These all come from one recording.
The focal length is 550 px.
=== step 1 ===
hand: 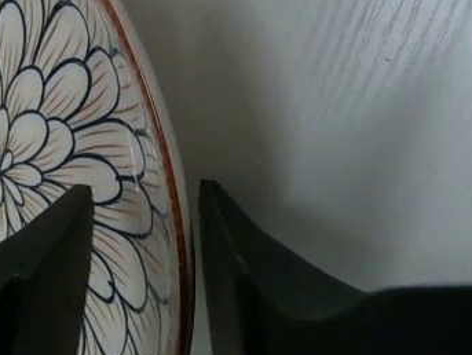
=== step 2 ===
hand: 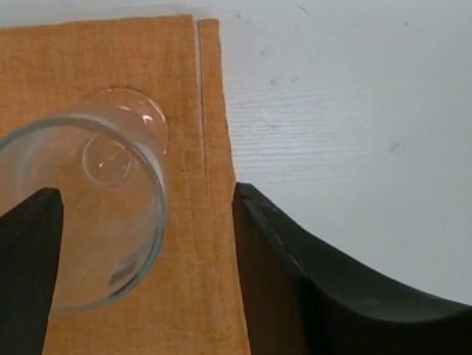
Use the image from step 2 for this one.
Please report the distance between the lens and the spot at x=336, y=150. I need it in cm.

39.1

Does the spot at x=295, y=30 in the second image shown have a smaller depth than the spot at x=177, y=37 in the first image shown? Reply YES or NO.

NO

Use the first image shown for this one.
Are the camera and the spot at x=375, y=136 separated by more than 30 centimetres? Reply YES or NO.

NO

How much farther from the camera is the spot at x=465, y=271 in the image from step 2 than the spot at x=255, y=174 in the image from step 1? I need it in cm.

26.6

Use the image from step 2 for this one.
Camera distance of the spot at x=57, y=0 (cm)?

34.8

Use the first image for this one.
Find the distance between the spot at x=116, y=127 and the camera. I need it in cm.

15.2

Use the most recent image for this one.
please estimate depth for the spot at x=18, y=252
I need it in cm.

10.2

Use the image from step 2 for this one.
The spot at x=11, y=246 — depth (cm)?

9.7

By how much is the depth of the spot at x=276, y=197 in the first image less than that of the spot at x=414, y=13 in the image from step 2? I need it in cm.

25.9

